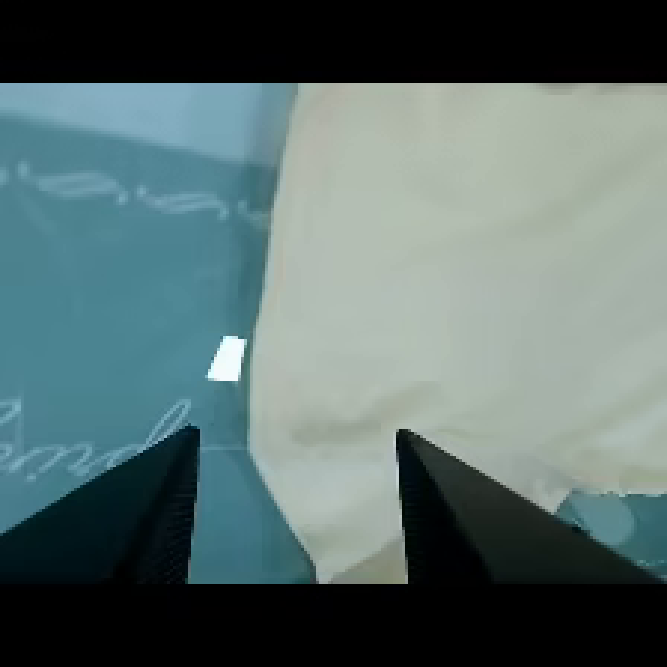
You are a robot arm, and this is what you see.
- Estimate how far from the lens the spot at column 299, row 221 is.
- Approx. 26.5 centimetres.
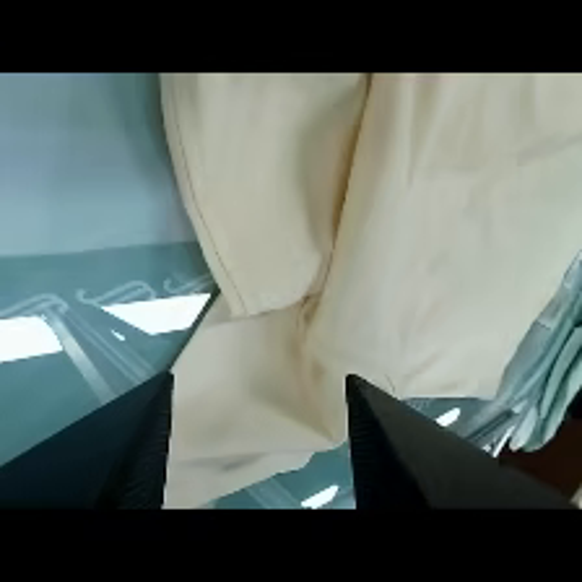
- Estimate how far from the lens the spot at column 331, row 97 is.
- Approx. 26.1 centimetres.
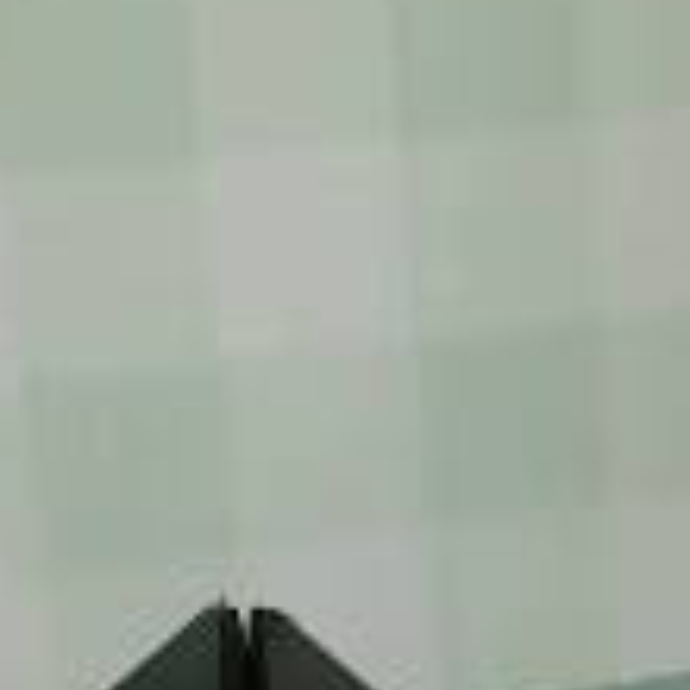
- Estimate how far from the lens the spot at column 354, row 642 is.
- Approx. 30.8 centimetres.
